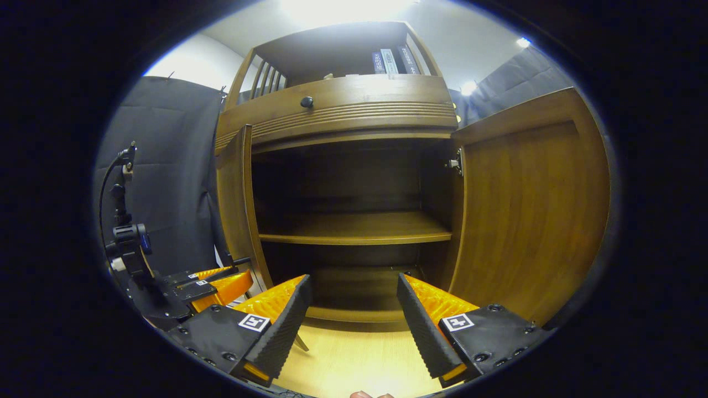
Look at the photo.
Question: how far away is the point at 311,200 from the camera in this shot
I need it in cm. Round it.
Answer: 71

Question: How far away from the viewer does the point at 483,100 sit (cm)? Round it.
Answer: 72

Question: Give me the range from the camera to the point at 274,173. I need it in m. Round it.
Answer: 0.65

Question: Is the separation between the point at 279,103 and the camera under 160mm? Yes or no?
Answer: No.

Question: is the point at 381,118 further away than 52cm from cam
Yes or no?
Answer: No.

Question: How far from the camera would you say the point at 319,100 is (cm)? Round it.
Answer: 29

